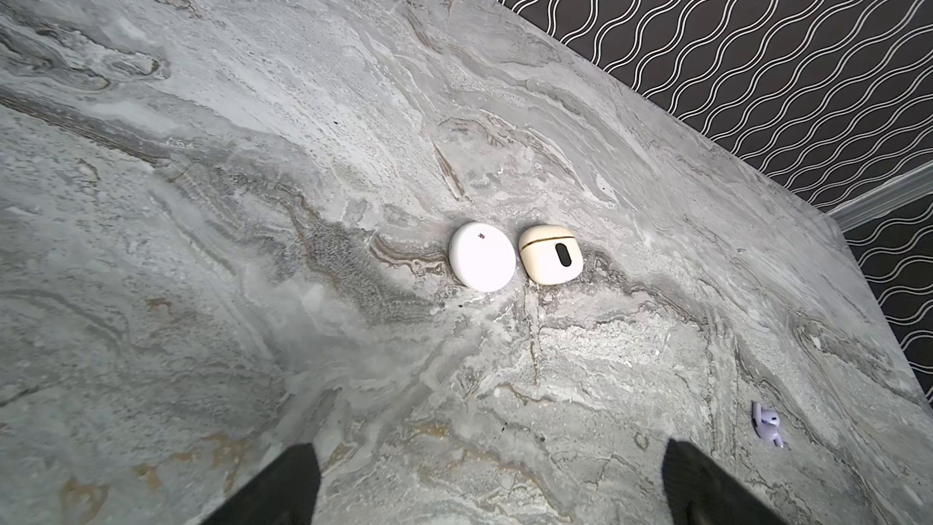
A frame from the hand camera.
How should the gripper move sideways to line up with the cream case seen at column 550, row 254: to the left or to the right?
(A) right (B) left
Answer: A
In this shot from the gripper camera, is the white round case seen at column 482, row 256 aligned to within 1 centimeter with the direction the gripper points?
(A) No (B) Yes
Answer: A
